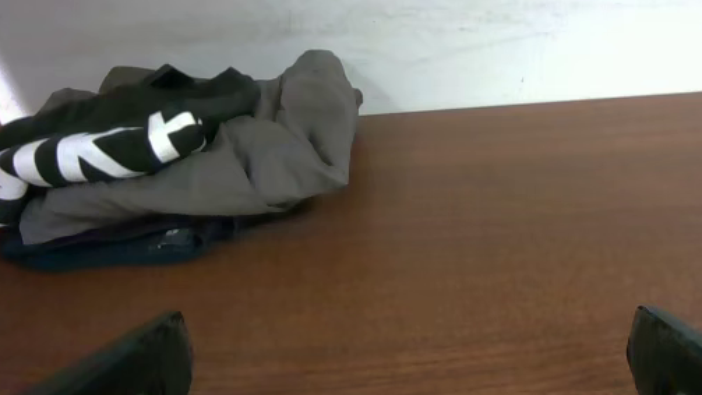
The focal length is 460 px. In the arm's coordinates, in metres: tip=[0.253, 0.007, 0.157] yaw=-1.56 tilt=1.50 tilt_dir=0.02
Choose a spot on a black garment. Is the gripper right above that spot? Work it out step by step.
Black garment: pixel (112, 136)
Spot straight below the gripper: below the image
Gap right in the image: about -0.247 m
Gap up in the image: about 0.262 m
Image right, in the arm's axes = (cos(yaw), sin(yaw)) = (cos(-1.56), sin(-1.56)) = (0.011, -1.000)
Image up, in the arm's axes = (-sin(yaw), cos(yaw)) = (1.000, 0.011)
Move = gap right * image right + gap up * image up = -0.247 * (0.011, -1.000) + 0.262 * (1.000, 0.011) = (0.259, 0.250) m
New position = tip + move = (0.253, 0.007) + (0.259, 0.250) = (0.512, 0.257) m
Length of the move = sqrt(0.259^2 + 0.250^2) = 0.360 m
Lined up (within 0.02 m)? 0.360 >= 0.02, so no
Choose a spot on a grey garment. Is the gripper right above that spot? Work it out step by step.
Grey garment: pixel (274, 162)
Spot straight below the gripper: below the image
Gap right in the image: about -0.124 m
Gap up in the image: about 0.271 m
Image right, in the arm's axes = (cos(yaw), sin(yaw)) = (cos(-1.56), sin(-1.56)) = (0.011, -1.000)
Image up, in the arm's axes = (-sin(yaw), cos(yaw)) = (1.000, 0.011)
Move = gap right * image right + gap up * image up = -0.124 * (0.011, -1.000) + 0.271 * (1.000, 0.011) = (0.270, 0.127) m
New position = tip + move = (0.253, 0.007) + (0.270, 0.127) = (0.523, 0.134) m
Length of the move = sqrt(0.270^2 + 0.127^2) = 0.298 m
Lined up (within 0.02 m)? 0.298 >= 0.02, so no
